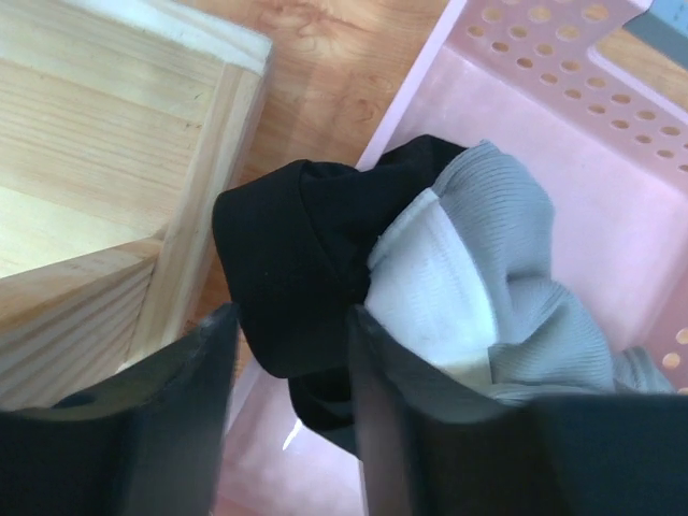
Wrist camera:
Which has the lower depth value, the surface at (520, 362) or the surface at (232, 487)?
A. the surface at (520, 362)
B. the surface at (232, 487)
A

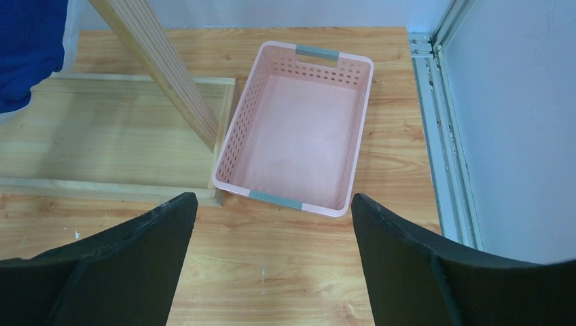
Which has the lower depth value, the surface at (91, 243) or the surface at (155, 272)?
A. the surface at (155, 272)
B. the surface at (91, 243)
B

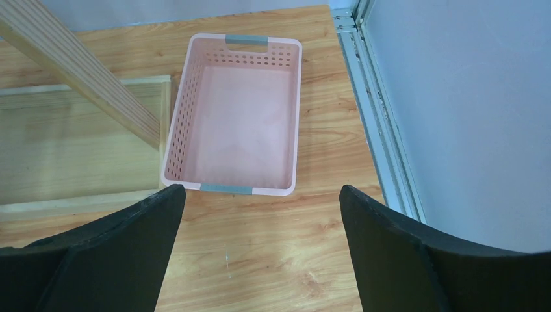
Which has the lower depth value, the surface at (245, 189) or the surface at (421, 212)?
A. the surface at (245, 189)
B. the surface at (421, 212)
A

